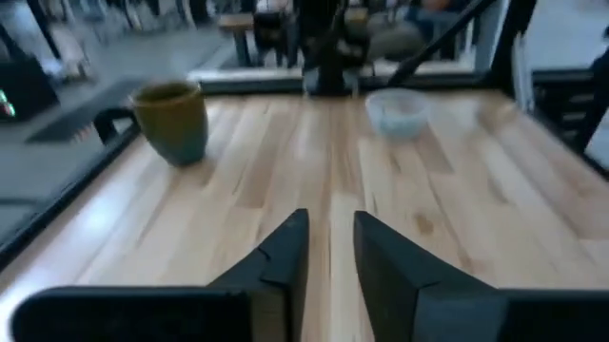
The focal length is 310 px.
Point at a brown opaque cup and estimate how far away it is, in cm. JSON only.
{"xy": [162, 105], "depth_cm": 42.2}
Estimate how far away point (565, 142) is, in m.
0.482
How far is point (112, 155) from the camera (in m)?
0.529
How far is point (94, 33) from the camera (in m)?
4.420
